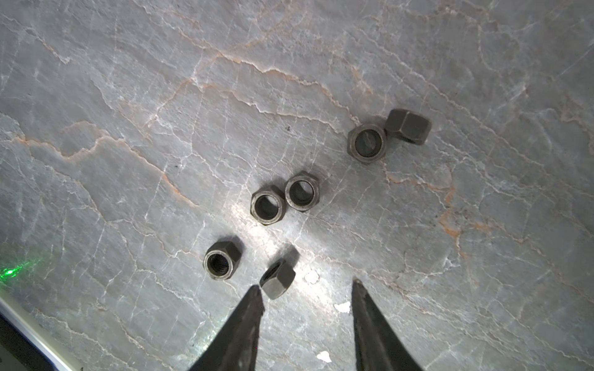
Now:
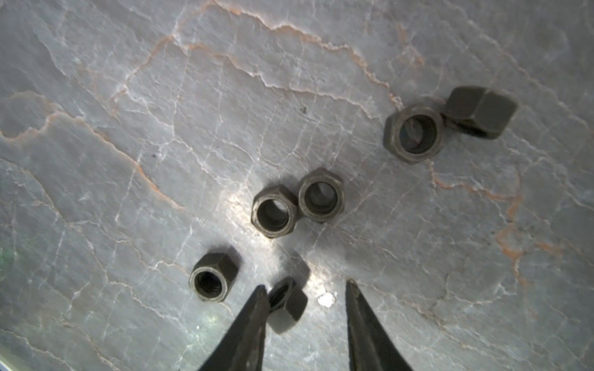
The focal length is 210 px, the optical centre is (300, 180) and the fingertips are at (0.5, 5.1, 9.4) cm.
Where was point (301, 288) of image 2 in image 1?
[292, 267]
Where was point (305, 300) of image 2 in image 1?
[293, 273]
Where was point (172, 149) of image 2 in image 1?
[190, 161]
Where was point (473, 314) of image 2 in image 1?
[428, 284]
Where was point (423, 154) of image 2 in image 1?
[373, 157]
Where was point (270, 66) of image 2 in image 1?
[262, 98]
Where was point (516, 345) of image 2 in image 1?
[465, 309]
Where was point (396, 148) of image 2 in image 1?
[353, 153]
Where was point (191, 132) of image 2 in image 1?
[205, 147]
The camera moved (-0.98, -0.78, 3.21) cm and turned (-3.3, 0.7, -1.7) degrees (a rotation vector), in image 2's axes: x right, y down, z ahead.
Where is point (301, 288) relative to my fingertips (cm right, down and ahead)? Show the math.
Same point in image 1: (292, 267)
Lens distortion: small
With the camera's turn undone = (292, 267) rotated by (3.3, -0.7, 1.7) degrees = (287, 253)
Shift in y = 253 - 288 = -35 px
Pixels from centre = 253 - 180 = 73 px
Depth = (focal length * move down - pixels from centre * move ahead) / shift = (210 * (-0.78) - 73 * 3.21) / (-35) = (-163.8 - 234.33) / (-35) = -398.13 / (-35) = 11.4 cm
Right of the camera: about 0.1 cm
Down from the camera: about 5.5 cm
From the fingertips = (right, down, depth) - fingertips = (0.1, 5.5, 11.4) - (0.5, 5.1, 9.4) = (-0.4, 0.4, 2.0) cm
Would the fingertips close on that exact spot? no
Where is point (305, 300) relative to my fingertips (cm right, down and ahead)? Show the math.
Same point in image 1: (293, 273)
Lens distortion: small
With the camera's turn undone = (293, 273) rotated by (3.3, -0.7, 1.7) degrees = (288, 259)
Shift in y = 259 - 300 = -41 px
Pixels from centre = 259 - 180 = 79 px
Depth = (focal length * move down - pixels from centre * move ahead) / shift = (210 * (-0.78) - 79 * 3.21) / (-41) = (-163.8 - 253.59) / (-41) = -417.39 / (-41) = 10.2 cm
Right of the camera: about 0.2 cm
Down from the camera: about 5.4 cm
From the fingertips = (right, down, depth) - fingertips = (0.2, 5.4, 10.2) - (0.5, 5.1, 9.4) = (-0.3, 0.3, 0.8) cm
Would the fingertips close on that exact spot? maybe
